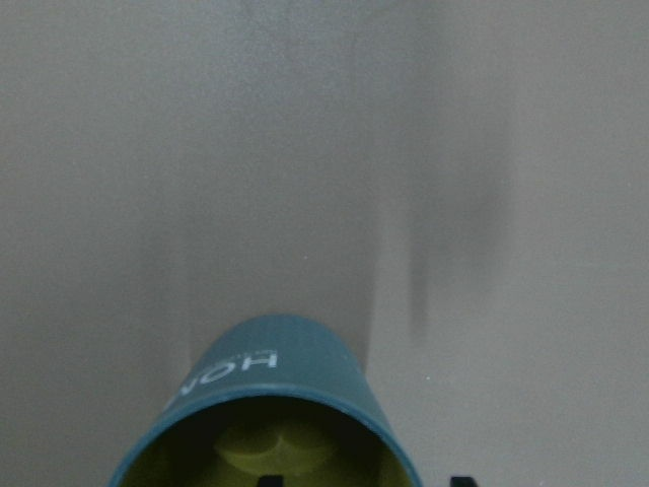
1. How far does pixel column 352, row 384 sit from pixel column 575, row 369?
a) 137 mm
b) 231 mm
a
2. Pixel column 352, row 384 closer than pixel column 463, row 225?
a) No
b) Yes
b
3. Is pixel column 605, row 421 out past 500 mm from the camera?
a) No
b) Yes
a
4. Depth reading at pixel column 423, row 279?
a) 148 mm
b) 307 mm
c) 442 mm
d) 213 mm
d
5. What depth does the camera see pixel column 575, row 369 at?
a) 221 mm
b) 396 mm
a
